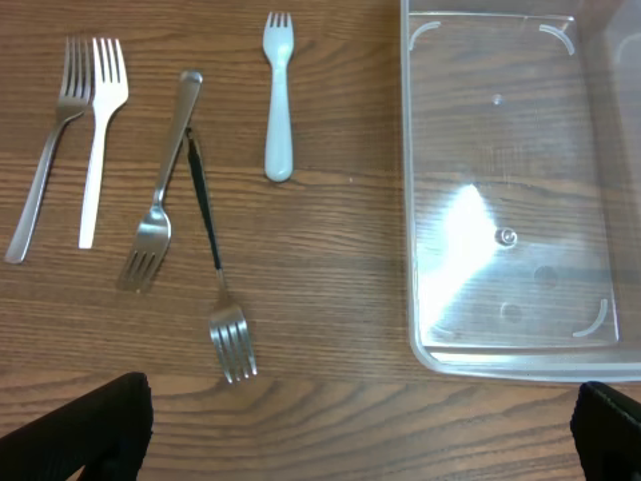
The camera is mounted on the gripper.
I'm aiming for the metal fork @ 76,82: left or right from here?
Left

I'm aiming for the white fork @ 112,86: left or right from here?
Left

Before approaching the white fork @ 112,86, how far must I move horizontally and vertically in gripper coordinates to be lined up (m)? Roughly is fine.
Left 0.21 meters and up 0.03 meters

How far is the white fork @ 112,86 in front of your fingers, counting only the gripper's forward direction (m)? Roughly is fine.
0.30 meters

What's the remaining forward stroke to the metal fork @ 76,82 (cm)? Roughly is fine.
30 centimeters

